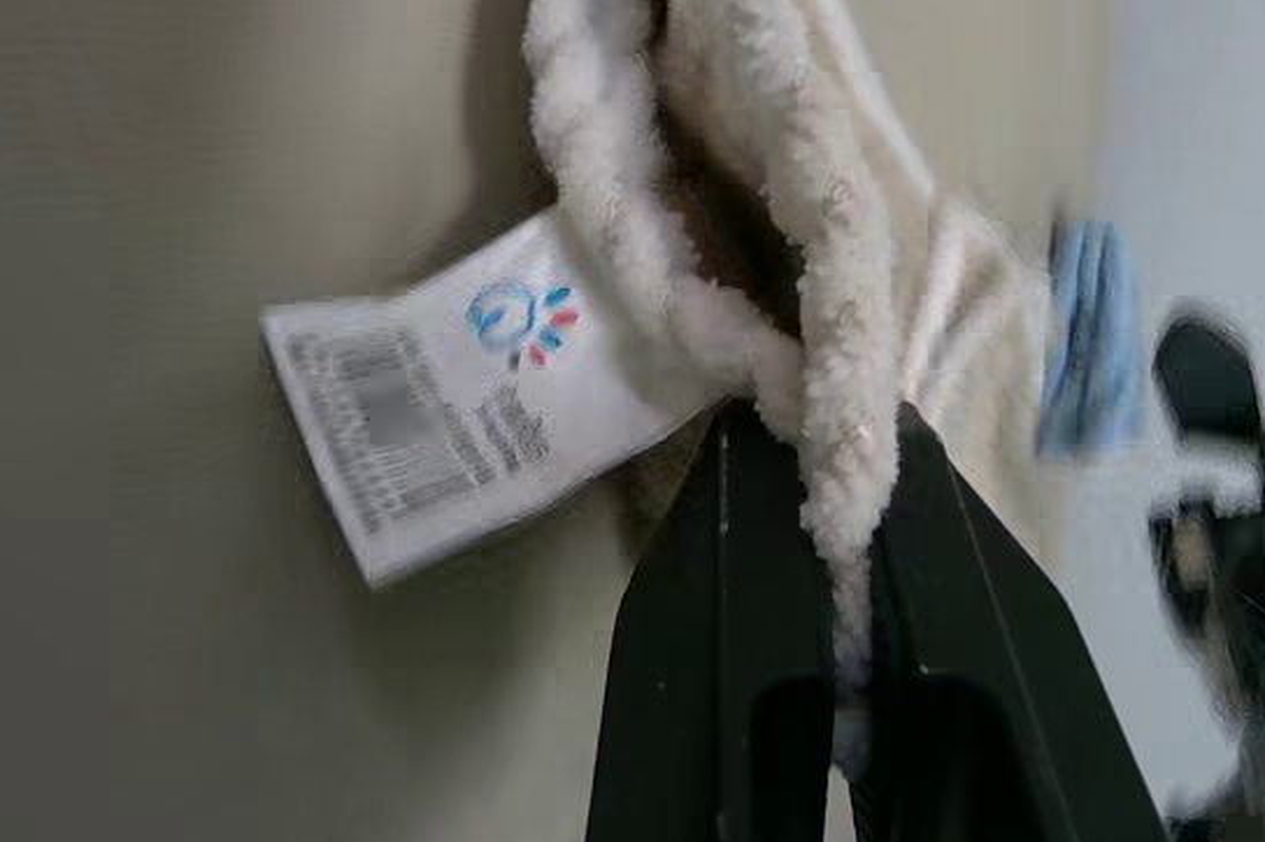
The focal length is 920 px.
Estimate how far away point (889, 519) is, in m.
0.068
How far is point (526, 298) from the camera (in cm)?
9.2
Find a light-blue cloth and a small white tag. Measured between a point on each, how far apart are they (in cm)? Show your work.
Light-blue cloth: pixel (1094, 368), depth ≈ 52.0 cm
Small white tag: pixel (463, 401), depth ≈ 9.0 cm
Gap across the image ≈ 24.6 cm
Depth gap = 52.0 - 9.0 = 43.0 cm
Straight-line distance = √(gap across the image² + depth gap²) = √(24.6² + 43.0²) = 49.5 cm
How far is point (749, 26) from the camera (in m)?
0.085
